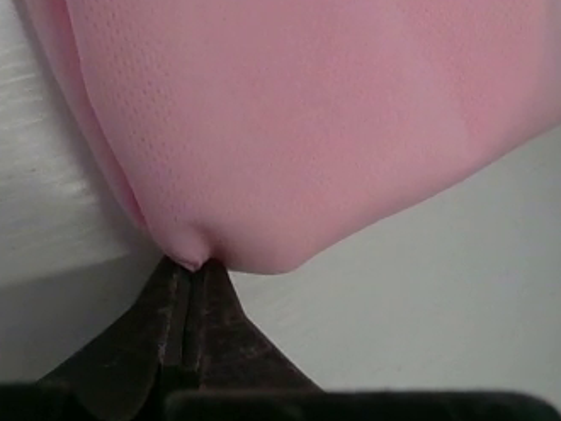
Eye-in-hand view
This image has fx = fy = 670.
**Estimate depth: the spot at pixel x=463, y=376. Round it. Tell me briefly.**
9 inches from the camera.

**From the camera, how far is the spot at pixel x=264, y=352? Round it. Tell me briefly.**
Maybe 4 inches.

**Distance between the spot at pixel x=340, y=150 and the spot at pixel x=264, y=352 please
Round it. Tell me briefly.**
~3 inches

